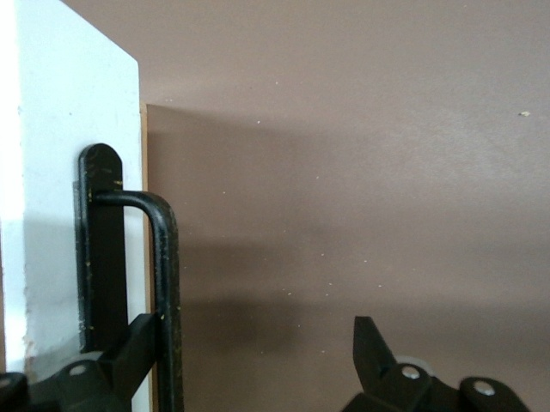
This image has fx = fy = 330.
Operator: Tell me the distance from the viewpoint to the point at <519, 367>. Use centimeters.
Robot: approx. 27 centimeters
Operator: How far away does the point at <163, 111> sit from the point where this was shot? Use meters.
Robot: approx. 0.30 meters
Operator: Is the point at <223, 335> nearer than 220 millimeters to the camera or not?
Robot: no
